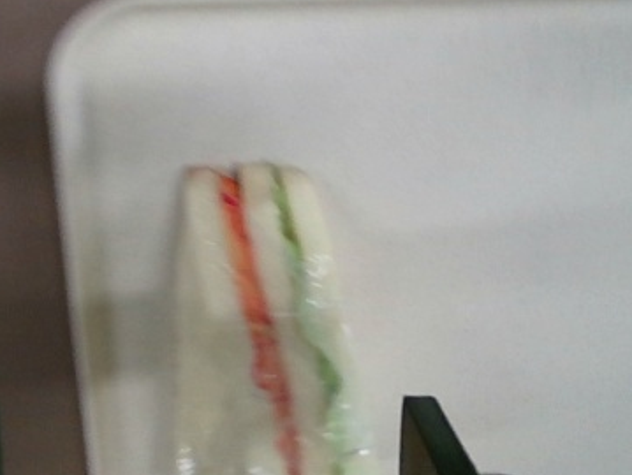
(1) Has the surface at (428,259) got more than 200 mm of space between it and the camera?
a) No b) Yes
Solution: b
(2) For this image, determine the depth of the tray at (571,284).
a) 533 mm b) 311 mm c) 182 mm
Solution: b
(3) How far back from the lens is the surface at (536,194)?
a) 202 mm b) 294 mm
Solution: b
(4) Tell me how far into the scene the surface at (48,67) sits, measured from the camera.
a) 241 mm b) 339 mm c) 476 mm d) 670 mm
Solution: a
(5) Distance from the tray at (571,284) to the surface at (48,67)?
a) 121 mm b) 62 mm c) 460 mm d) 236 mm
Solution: d
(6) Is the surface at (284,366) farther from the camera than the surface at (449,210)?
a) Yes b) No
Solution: b
